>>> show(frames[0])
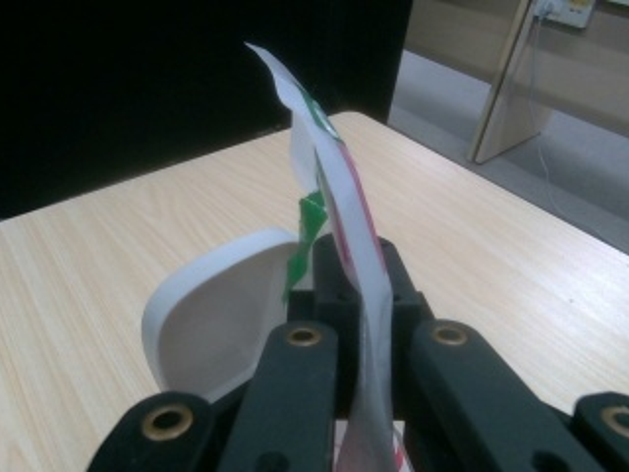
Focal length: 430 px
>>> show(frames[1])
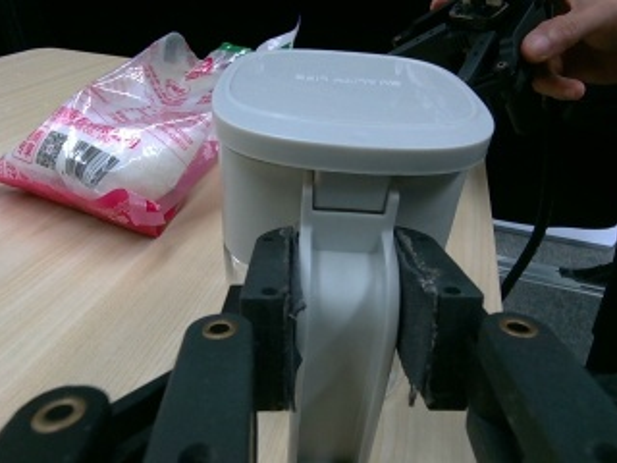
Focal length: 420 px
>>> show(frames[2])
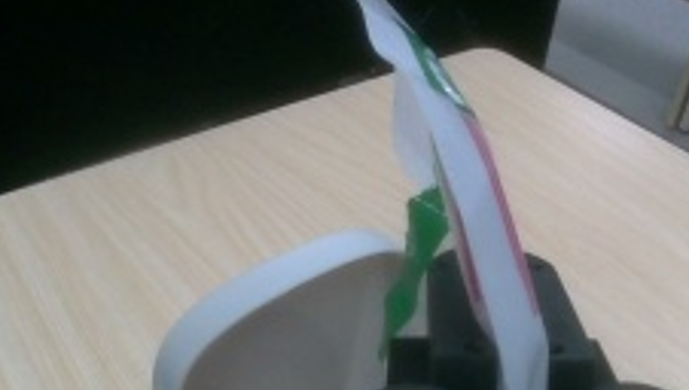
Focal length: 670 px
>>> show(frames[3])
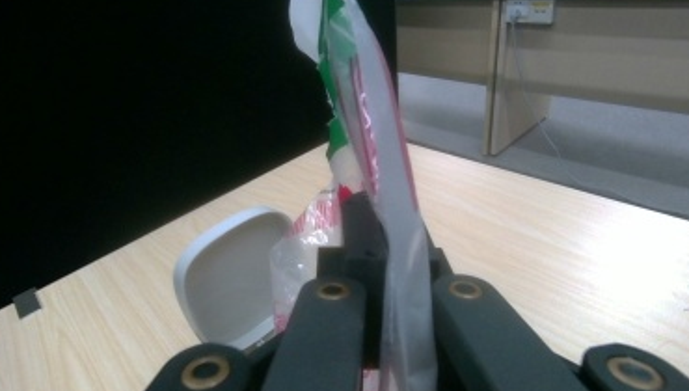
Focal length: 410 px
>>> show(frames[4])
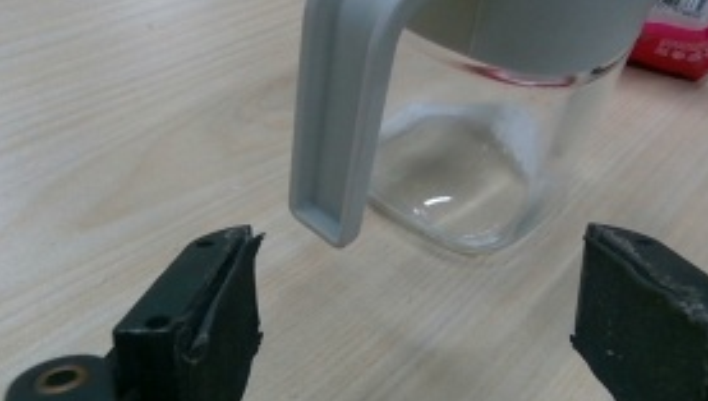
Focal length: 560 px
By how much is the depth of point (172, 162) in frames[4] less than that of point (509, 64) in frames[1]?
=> 0.032 metres
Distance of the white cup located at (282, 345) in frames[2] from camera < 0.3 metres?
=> yes
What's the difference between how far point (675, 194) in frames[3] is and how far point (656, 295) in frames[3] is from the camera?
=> 1.191 metres
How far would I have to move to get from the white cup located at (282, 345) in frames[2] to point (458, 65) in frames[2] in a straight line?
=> 0.502 metres
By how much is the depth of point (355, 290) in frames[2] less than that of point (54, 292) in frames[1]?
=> 0.045 metres
